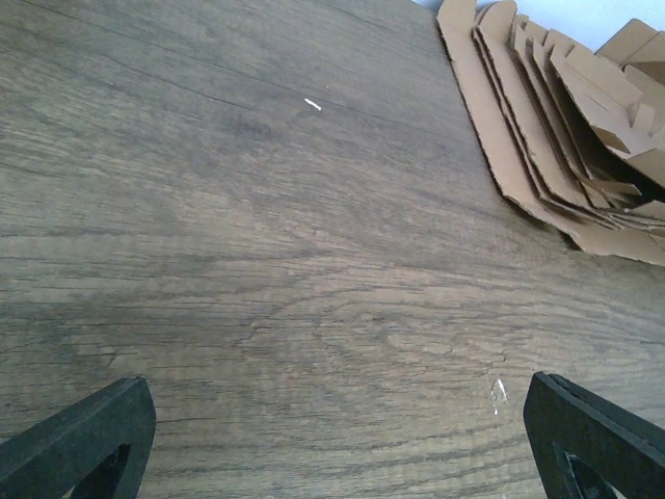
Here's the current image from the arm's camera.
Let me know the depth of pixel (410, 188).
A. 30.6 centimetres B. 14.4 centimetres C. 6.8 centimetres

A

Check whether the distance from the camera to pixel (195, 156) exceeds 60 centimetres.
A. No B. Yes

A

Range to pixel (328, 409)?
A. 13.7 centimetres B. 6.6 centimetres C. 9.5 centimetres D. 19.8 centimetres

D

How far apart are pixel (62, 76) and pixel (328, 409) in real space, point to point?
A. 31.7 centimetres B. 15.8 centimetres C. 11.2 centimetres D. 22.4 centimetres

D

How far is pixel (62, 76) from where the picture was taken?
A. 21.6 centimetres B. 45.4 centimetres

A

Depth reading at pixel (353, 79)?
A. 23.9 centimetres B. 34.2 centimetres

B

